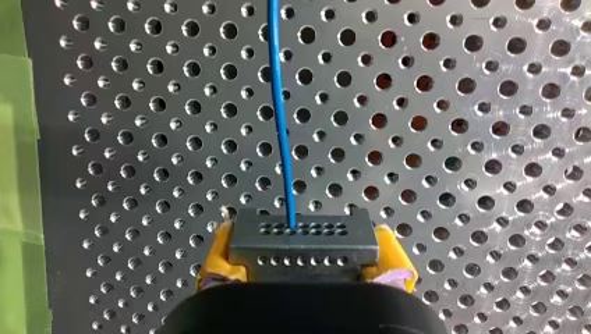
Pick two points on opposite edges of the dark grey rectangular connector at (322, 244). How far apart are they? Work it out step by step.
Real size ≈ 4.0 cm
Edges: (230, 244), (377, 244)
Size in the image = 377 - 230 = 147 px
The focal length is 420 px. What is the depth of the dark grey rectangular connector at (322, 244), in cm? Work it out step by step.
Distance = focal length * real size / size in the image = 420 * 4.0 / 147 = 11.4 cm
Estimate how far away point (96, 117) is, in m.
0.24
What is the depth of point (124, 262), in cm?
26.4
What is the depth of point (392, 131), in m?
0.22
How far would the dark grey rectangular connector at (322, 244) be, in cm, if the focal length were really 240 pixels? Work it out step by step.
Distance = focal length * real size / size in the image = 240 * 4.0 / 147 = 6.5 cm
